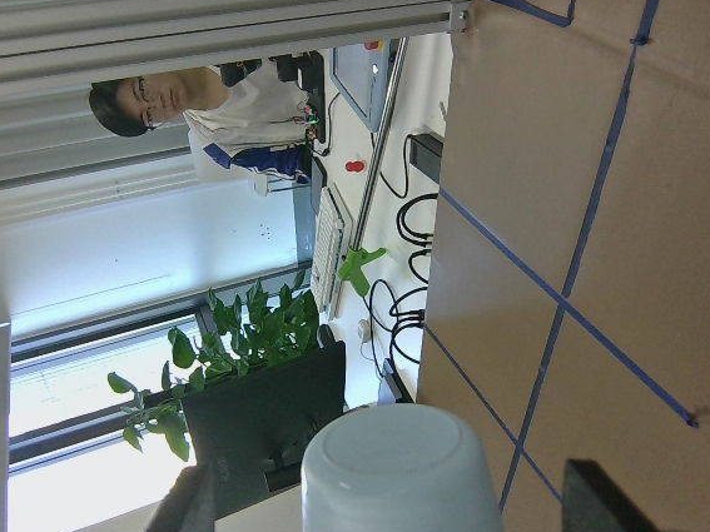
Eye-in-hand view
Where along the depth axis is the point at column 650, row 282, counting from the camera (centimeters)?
47.7 centimetres.

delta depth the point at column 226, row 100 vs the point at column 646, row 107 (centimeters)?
111.7 centimetres.

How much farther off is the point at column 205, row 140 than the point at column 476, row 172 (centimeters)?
97.6 centimetres.

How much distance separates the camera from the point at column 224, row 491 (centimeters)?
122.3 centimetres.

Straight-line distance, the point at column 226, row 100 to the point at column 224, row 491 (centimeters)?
98.0 centimetres.

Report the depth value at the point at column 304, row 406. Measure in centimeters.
115.9 centimetres.

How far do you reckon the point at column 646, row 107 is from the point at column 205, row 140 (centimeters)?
138.4 centimetres.

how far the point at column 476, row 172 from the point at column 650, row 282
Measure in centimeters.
24.6 centimetres.

